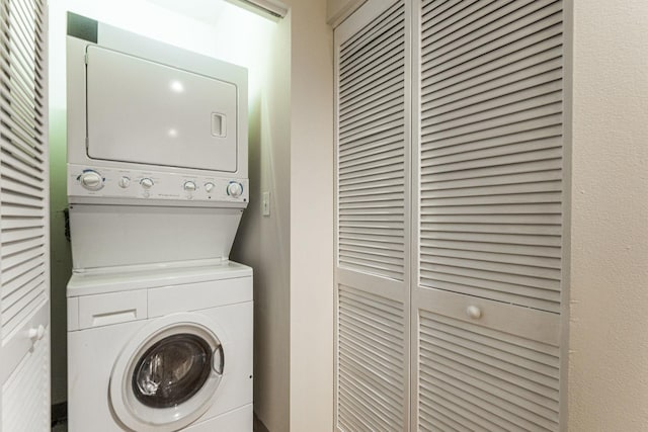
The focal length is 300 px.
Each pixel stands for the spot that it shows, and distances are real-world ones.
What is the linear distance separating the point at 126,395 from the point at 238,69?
1.67 m

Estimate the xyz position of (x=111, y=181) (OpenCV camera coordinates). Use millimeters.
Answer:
(-951, -154, 1348)

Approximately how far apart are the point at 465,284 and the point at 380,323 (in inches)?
19.7

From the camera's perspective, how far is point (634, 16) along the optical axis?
0.70 meters

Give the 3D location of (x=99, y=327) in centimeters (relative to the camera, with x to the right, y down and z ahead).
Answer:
(-92, 46, 123)

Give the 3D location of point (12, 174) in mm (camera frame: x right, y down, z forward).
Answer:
(-816, -109, 788)

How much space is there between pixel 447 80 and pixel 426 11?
32 centimetres

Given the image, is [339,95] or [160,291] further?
[339,95]

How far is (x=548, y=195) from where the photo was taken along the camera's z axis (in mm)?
841

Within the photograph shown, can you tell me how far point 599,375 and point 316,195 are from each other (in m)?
1.24

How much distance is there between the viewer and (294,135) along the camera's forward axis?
1.53 m

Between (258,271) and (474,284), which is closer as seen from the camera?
(474,284)

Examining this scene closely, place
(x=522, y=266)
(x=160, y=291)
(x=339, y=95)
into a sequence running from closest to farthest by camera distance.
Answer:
(x=522, y=266), (x=160, y=291), (x=339, y=95)

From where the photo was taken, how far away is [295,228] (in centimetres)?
153

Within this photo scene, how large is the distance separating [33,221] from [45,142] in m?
0.30

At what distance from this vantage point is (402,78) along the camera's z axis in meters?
1.28

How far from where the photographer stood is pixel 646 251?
2.24 ft

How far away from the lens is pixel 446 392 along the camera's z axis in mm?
1121

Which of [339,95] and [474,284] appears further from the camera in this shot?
[339,95]

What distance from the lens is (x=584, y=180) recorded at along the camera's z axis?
74 centimetres

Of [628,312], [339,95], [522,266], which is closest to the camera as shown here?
[628,312]

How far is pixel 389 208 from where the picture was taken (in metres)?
1.36

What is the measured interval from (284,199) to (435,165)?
0.78 metres
